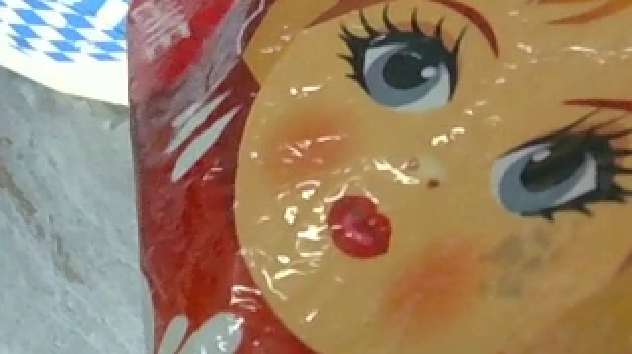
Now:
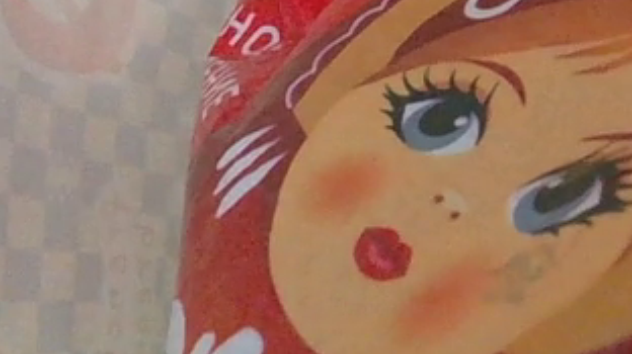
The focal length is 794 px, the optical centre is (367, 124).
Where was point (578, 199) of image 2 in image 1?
moved
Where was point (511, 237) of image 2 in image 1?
moved
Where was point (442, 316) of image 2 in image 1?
moved
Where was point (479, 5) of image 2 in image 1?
moved
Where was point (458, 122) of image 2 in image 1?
moved
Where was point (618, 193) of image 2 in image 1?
moved
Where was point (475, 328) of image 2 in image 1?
moved
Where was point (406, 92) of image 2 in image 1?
moved
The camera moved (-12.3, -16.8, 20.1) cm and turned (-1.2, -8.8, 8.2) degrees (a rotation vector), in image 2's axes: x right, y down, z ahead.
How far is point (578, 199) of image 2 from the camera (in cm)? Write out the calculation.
In image 1: it moved, so can't triangulate
Depth ≈ 5.9 cm
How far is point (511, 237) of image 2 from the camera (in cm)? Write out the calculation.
In image 1: it moved, so can't triangulate
Depth ≈ 6.0 cm
